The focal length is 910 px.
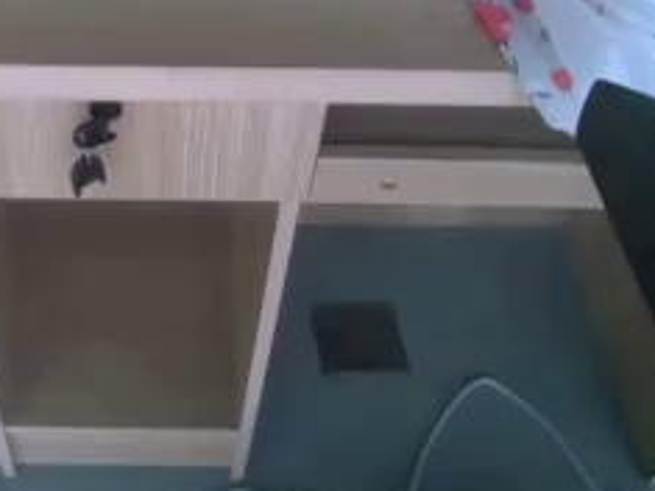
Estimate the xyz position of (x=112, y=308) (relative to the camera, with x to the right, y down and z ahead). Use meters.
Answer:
(-0.252, 0.076, 1.058)

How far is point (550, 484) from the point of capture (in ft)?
3.838

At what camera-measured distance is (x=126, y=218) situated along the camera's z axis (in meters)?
1.121

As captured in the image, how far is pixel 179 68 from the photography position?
535 millimetres

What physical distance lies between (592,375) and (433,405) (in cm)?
21.3

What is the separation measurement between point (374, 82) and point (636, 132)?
0.448 meters

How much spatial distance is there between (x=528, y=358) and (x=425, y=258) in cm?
18.1

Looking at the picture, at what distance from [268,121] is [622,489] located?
782 mm

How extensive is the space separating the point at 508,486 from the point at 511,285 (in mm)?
274

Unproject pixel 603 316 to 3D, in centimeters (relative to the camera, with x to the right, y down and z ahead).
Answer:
(34.1, 8.7, 126.5)

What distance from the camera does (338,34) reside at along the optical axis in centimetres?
57.6

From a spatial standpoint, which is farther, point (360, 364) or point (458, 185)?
point (360, 364)

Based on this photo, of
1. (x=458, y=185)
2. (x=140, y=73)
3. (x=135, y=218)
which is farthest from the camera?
(x=135, y=218)

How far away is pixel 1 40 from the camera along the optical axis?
52.2cm

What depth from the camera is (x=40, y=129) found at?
1.866 ft

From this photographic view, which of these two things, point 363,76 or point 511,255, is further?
point 511,255

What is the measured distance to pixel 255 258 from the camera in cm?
83.8

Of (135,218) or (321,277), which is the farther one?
(321,277)

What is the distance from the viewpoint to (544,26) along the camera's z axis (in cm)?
57.0

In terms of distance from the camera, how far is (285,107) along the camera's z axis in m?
0.593

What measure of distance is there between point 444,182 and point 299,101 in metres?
0.152

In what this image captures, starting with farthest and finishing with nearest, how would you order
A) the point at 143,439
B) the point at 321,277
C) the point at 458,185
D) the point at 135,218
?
the point at 321,277, the point at 135,218, the point at 143,439, the point at 458,185

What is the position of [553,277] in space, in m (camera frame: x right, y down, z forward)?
(0.296, 0.040, 1.323)
